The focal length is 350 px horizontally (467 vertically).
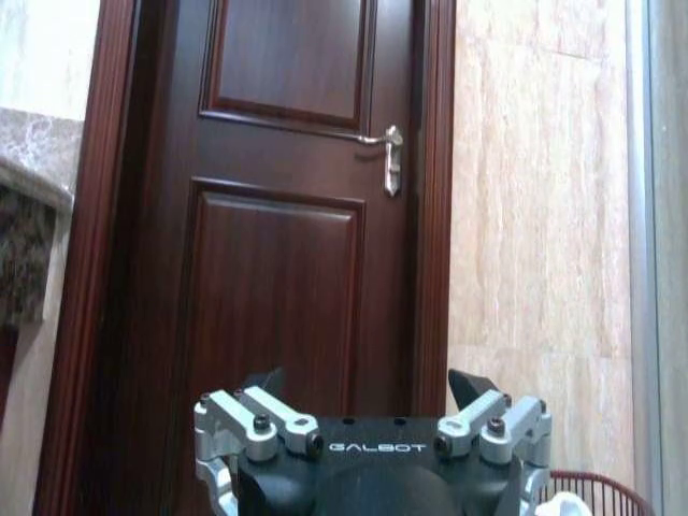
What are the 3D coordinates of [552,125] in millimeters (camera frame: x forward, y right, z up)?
(951, 550, 279)

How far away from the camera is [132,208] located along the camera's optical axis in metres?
0.85

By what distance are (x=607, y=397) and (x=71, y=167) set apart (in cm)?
134.3

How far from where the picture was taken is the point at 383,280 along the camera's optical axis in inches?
37.20

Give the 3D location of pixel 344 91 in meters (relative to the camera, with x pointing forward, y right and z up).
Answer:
(0.986, -0.015, 0.359)

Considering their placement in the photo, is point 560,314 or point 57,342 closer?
point 57,342

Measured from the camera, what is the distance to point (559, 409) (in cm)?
86.3

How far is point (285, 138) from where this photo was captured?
0.95m

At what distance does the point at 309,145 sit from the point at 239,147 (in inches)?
7.30

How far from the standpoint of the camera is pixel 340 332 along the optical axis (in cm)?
92.0

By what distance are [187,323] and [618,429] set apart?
3.619 ft

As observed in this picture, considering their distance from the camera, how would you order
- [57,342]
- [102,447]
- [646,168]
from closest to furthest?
1. [57,342]
2. [102,447]
3. [646,168]

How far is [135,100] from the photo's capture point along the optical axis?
33.02 inches

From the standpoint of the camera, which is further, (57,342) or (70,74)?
(70,74)

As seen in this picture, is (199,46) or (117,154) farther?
(199,46)

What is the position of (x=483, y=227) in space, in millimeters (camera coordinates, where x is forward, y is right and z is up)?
(892, 339, 66)

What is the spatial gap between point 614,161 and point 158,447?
1326 millimetres

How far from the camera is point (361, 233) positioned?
95.0 centimetres

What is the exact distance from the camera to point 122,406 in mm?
837

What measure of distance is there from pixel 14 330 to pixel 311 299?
0.60 m

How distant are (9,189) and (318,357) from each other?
66.4 cm

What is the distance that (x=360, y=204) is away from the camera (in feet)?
3.14

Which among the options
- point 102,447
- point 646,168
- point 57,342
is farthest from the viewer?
point 646,168
